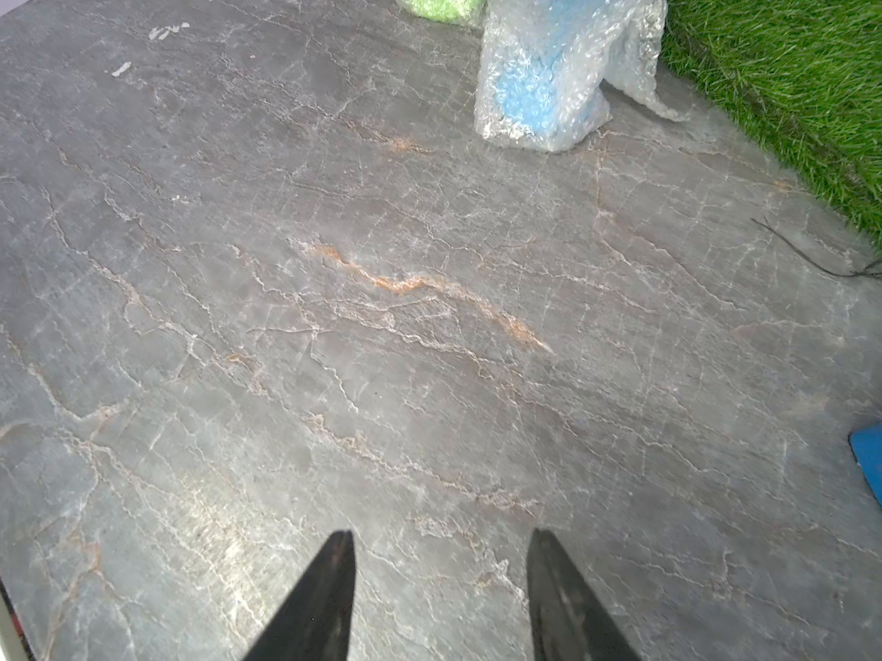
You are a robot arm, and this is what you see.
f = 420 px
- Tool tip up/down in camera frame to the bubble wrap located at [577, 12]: Up
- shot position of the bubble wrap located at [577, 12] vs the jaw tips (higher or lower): Higher
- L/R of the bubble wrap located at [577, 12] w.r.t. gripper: Right
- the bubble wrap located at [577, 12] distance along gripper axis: 22.2 centimeters
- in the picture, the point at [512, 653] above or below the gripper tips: Below
